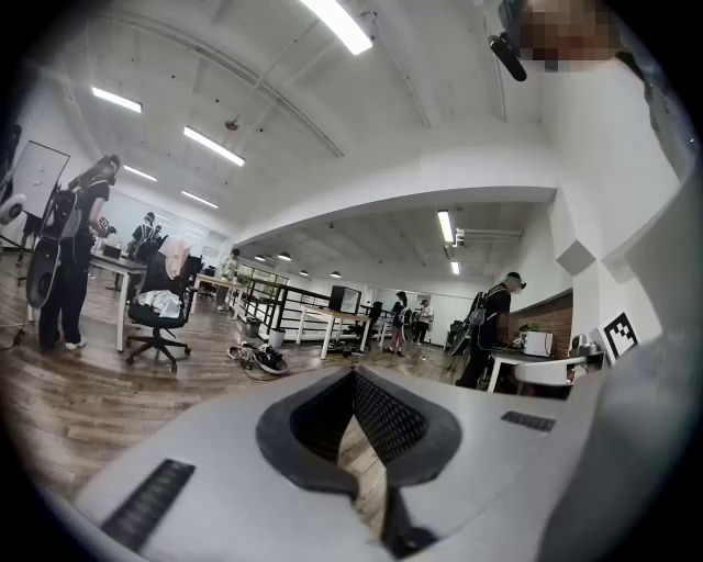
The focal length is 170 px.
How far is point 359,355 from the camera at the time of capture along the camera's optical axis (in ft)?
10.32

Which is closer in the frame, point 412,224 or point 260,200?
point 412,224

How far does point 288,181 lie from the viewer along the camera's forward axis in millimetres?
3713

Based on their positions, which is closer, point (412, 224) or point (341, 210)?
point (341, 210)

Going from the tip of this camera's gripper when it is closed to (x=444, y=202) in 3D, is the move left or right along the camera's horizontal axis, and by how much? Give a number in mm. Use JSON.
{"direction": "right", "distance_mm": 967}

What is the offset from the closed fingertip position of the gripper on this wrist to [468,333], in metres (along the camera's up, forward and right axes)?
(-0.533, 1.510, 1.316)

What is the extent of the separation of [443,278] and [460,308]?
1287mm

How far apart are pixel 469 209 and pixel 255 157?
4821mm

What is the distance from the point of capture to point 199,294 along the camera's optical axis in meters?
4.27

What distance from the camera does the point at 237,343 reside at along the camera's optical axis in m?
2.08

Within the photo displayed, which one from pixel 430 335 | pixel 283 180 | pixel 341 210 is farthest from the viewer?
pixel 430 335

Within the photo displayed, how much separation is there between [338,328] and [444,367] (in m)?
2.60

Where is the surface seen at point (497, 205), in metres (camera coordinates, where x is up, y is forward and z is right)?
(1.421, 2.332, 2.688)

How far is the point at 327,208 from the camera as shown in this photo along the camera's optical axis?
2.37m

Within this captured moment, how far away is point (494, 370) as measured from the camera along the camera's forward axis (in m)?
1.25

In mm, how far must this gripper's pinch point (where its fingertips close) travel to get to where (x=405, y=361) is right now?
3746

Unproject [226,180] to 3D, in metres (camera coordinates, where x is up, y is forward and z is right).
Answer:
(3.097, 3.849, -3.821)

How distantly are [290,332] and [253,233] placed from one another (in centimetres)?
321.7

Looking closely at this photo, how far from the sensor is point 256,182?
3.92 metres

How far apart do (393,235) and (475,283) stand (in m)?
3.50

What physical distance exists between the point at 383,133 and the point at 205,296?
6.60 m

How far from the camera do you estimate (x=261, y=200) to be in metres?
4.65

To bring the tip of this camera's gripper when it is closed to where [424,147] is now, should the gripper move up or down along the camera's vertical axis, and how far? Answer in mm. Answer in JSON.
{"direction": "up", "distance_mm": 1709}

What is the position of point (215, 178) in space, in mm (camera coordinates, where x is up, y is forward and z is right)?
(3217, 3747, -4225)

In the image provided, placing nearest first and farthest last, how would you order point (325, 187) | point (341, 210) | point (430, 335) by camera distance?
point (341, 210), point (325, 187), point (430, 335)

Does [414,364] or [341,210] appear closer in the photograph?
[341,210]

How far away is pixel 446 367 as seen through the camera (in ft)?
10.53
